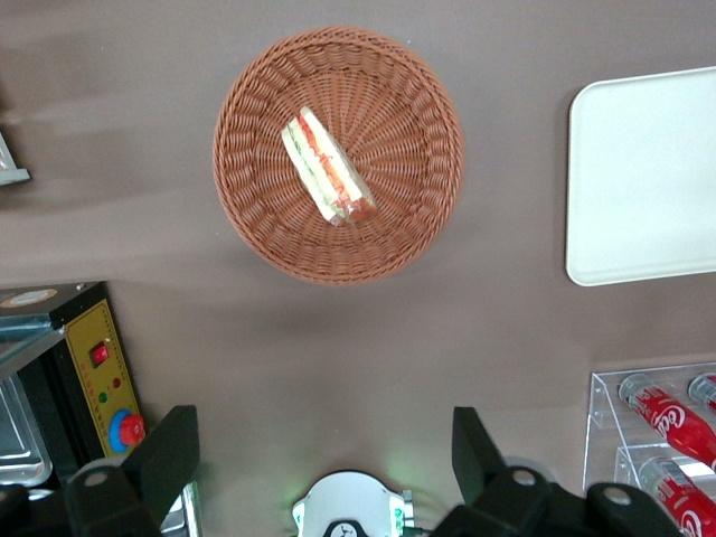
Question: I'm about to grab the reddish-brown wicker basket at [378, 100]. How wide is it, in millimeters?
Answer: 288

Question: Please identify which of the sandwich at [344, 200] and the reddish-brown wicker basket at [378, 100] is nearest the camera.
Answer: sandwich

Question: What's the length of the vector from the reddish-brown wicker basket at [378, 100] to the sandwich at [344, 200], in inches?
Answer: 6.3

